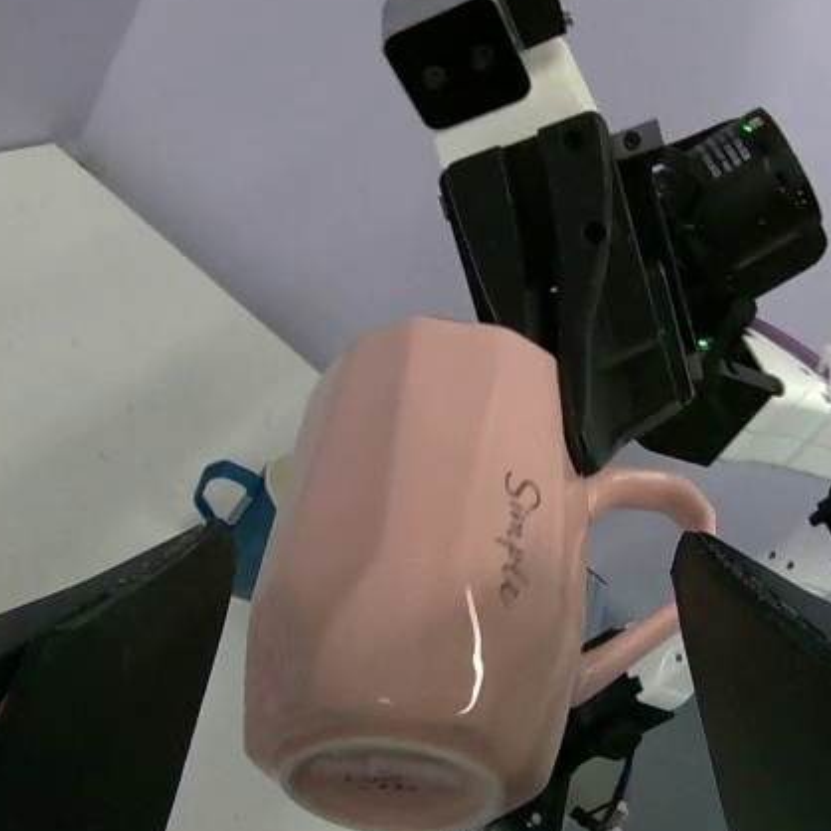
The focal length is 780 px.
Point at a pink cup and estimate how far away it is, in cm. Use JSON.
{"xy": [416, 587], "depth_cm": 15.1}
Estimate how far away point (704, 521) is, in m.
0.217
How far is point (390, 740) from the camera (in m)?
0.140
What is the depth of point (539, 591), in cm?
16.3
